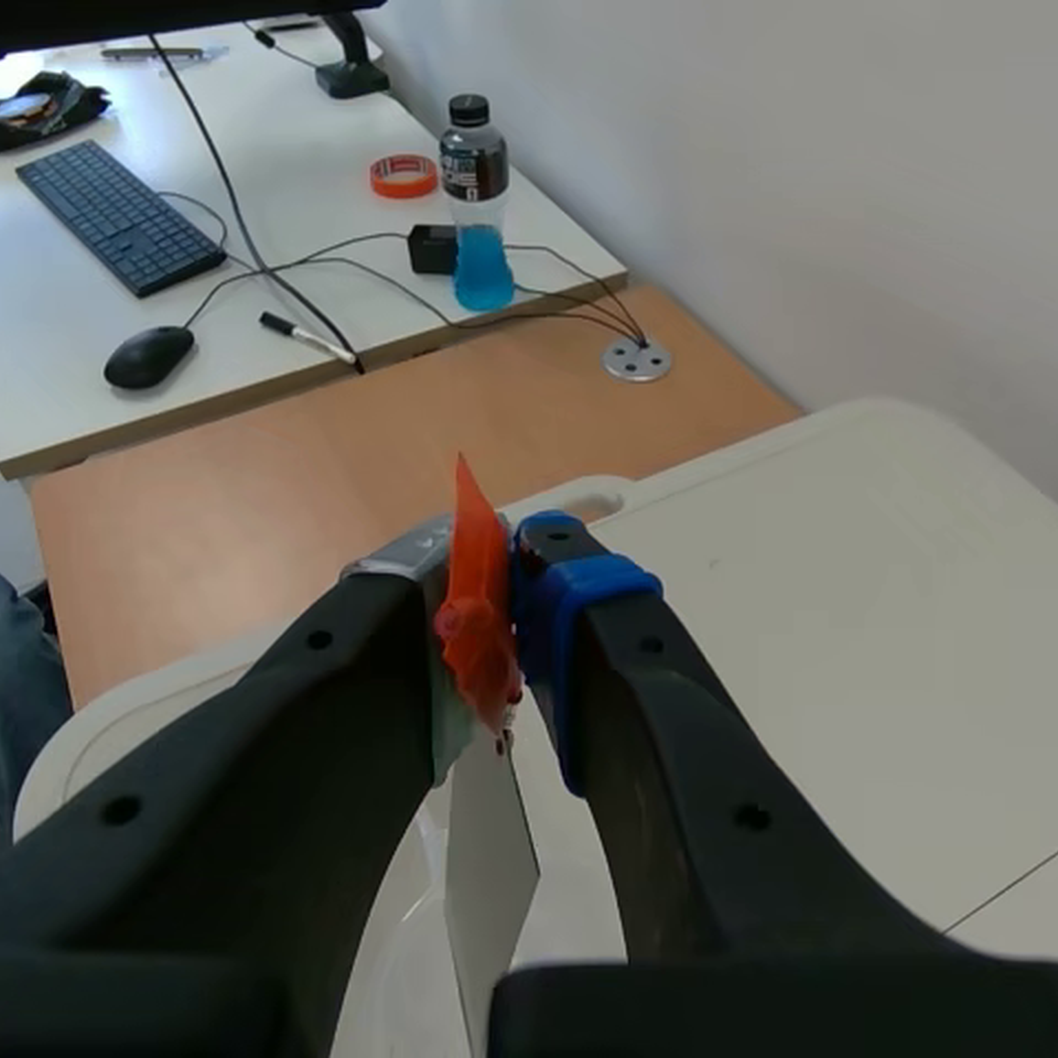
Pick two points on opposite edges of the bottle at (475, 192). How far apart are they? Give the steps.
True size ≈ 22.5 cm
Edges: (472, 95), (480, 311)
Size in pixels = √((480 − 472)² + (311 − 95)²) = 216 px
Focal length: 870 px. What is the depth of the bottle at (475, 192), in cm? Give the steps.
Depth = focal length × true size / size in pixels = 870 × 22.5 / 216 = 90.6 cm
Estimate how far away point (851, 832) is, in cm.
36.0
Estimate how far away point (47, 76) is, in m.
1.317
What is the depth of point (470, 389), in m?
0.893
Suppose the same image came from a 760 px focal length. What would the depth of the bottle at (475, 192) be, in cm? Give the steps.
Depth = focal length × true size / size in pixels = 760 × 22.5 / 216 = 79.2 cm
